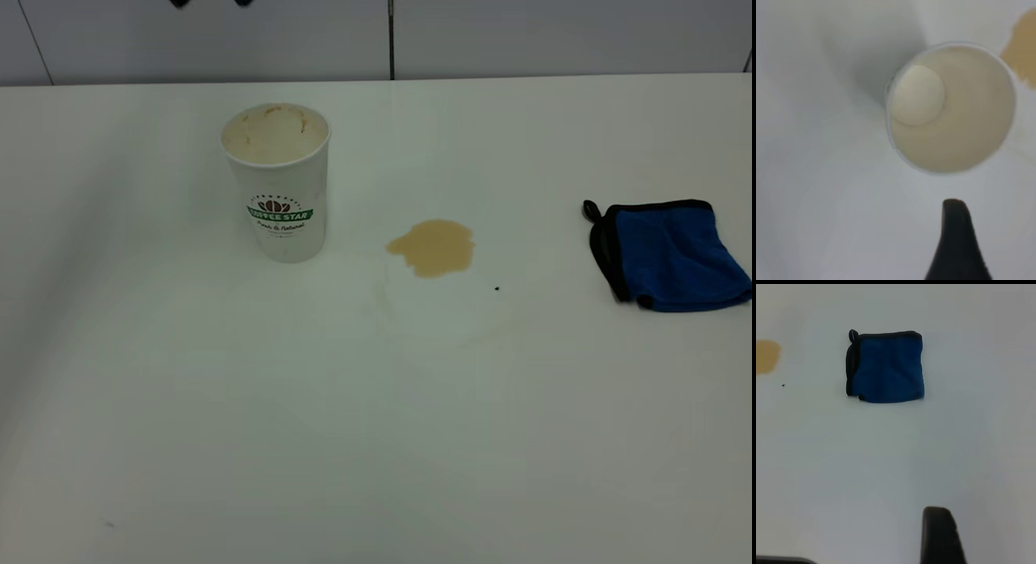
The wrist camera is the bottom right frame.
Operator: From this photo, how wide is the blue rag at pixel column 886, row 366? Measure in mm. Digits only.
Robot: 109
